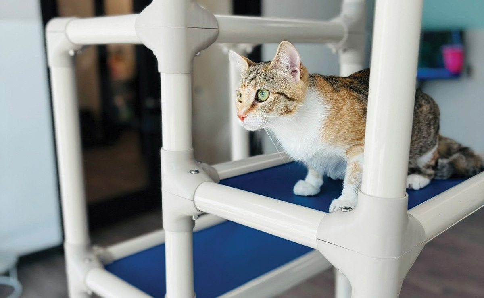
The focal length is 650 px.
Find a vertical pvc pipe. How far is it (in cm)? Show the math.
Location: (69, 155)
Edge pixels: (62, 67), (76, 243)
Apparent size = sqrt((76 - 62)^2 + (243 - 67)^2) = 177 px
Real size ≈ 29.0 cm
Distance = focal length * real size / apparent size = 650 * 29.0 / 177 = 106.5 cm
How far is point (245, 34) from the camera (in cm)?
84.4
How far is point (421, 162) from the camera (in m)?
0.899
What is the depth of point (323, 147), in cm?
78.7
